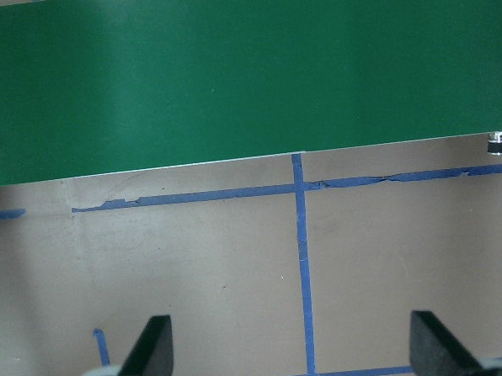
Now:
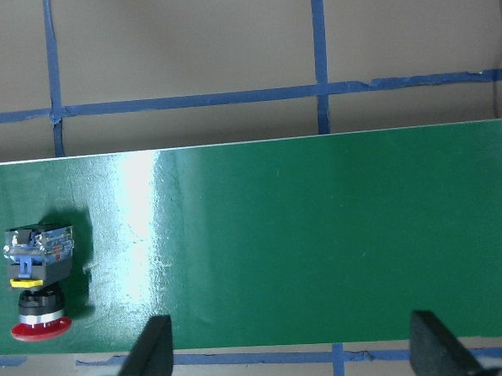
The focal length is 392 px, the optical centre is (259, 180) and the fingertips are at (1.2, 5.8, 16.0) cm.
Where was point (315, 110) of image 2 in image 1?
out of view
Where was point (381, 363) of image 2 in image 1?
[334, 191]
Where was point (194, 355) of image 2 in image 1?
[178, 195]
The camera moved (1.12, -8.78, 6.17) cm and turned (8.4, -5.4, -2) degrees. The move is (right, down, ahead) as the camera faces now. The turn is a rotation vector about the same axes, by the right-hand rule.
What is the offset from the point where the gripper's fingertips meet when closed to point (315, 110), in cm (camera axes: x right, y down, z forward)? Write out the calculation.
Same point in image 1: out of view, so can't triangulate
Depth by eye ≈ 33.9 cm
Right of the camera = (x − centre x) × depth ÷ focal length = (315 − 259) × 33.9 ÷ 392 = 4.8 cm
Down from the camera = (y − centre y) × depth ÷ focal length = (110 − 180) × 33.9 ÷ 392 = -6.1 cm
Offset = (right, down, depth) − fingertips = (4.8, -6.1, 33.9) − (1.2, 5.8, 16.0) = (3.6, -11.9, 17.9) cm
Between the fingers? no
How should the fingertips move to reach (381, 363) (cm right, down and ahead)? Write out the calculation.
Same point in image 1: (334, 191)
Lens distortion: small
Corrected for the turn = (334, 191) rotated by (-8.4, 5.4, 2) degrees = (373, 254)
Shift in y = 254 − 363 = -109 px
Pixels from centre = 254 − 180 = 74 px
Depth = (focal length × move down − pixels from centre × move ahead) ÷ shift = (392 × (-8.78) − 74 × 6.17) ÷ (-109) = (-3441.76 − 456.58) ÷ (-109) = -3898.34 ÷ (-109) = 35.8 cm
Right of the camera = (x − centre x) × depth ÷ focal length = (381 − 259) × 35.8 ÷ 392 = 11.1 cm
Down from the camera = (y − centre y) × depth ÷ focal length = (363 − 180) × 35.8 ÷ 392 = 16.7 cm
Offset = (right, down, depth) − fingertips = (11.1, 16.7, 35.8) − (1.2, 5.8, 16.0) = (9.9, 10.9, 19.8) cm
Between the fingers? no
